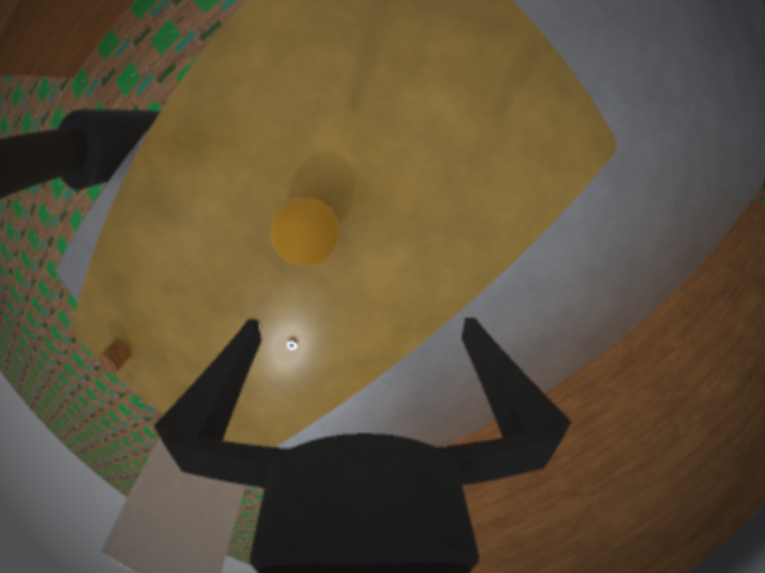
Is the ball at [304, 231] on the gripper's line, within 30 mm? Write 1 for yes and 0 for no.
0
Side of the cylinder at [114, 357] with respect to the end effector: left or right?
left
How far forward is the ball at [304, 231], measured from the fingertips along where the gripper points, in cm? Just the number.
8
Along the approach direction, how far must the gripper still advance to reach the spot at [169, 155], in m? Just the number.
0.14
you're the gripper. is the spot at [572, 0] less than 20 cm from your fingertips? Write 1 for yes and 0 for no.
0
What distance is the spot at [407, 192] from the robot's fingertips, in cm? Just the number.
15
